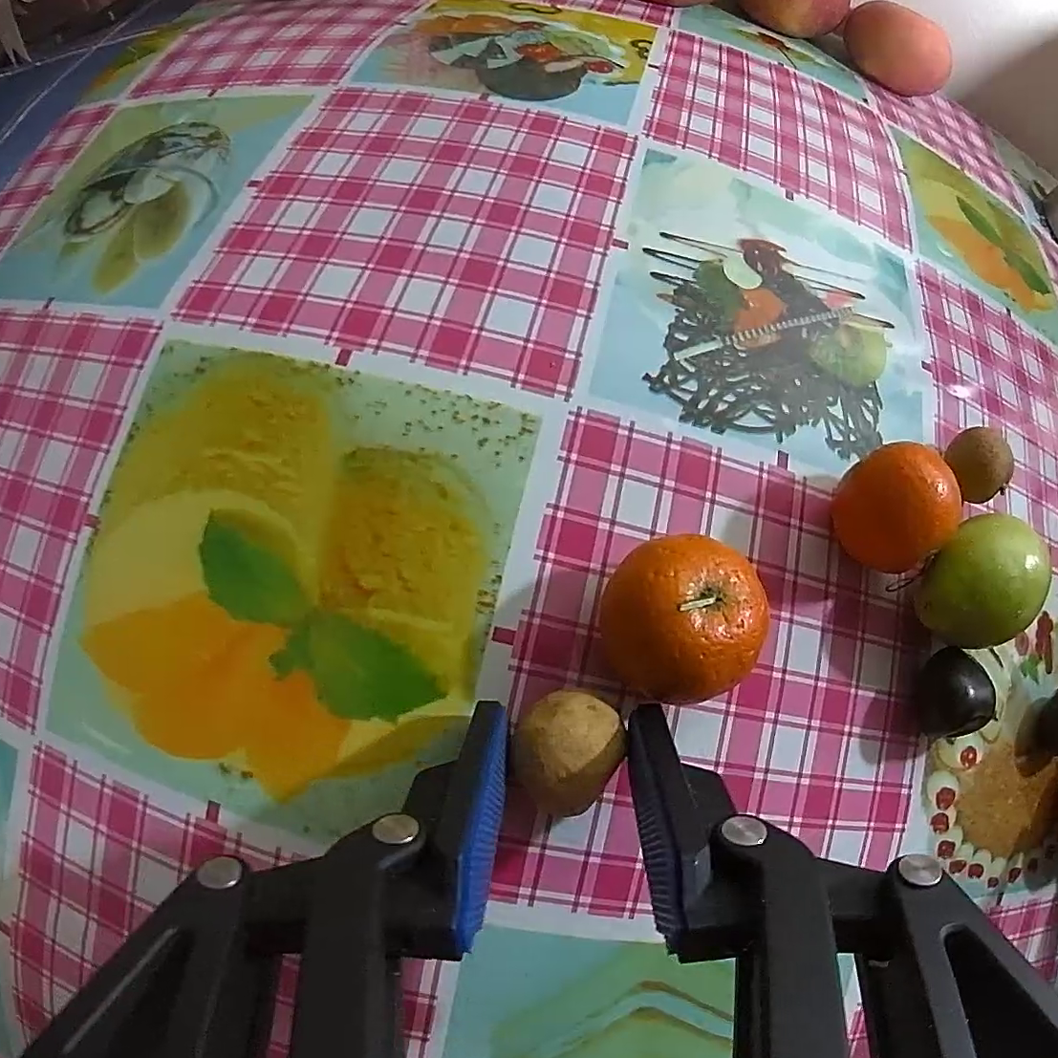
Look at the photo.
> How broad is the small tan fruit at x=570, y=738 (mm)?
21 millimetres
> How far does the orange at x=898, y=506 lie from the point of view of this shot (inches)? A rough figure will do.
5 inches
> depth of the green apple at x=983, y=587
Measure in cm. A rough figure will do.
12 centimetres
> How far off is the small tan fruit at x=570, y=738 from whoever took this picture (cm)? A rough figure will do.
11 centimetres
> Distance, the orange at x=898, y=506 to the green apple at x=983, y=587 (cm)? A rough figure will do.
3 centimetres
